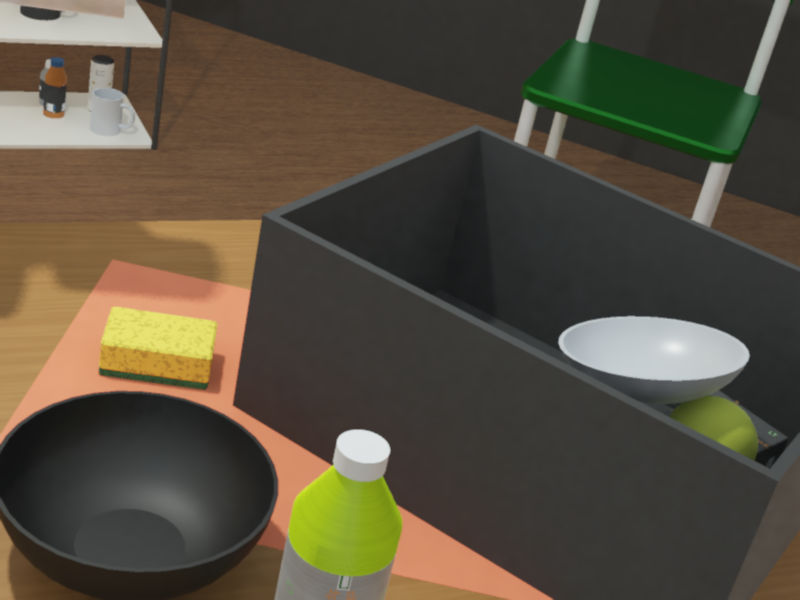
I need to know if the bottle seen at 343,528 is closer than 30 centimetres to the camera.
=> no
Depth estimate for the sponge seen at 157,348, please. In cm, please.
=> 100.5 centimetres
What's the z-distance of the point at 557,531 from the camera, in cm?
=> 87.2 centimetres
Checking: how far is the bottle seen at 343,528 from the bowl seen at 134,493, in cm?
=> 23.1 centimetres
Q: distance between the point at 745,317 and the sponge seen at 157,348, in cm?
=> 47.7 centimetres
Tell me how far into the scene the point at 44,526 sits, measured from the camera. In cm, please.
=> 84.2 centimetres
